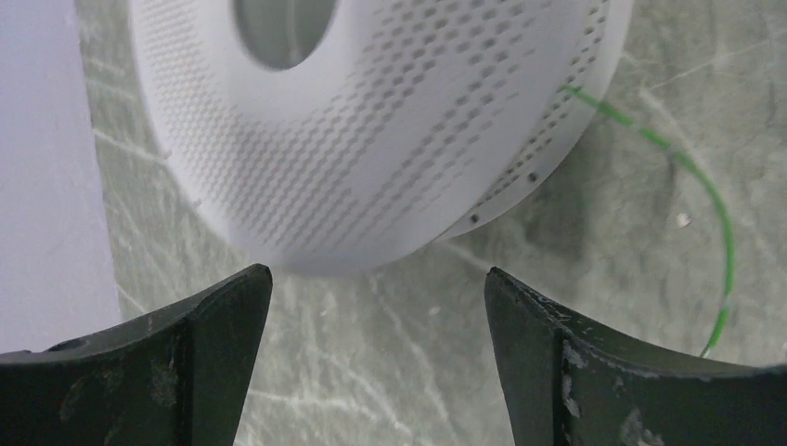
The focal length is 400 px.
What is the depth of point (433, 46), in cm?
10.4
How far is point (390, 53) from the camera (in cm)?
11.1
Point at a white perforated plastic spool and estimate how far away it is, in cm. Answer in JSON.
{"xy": [371, 139], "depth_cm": 12.0}
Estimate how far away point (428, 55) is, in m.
0.105
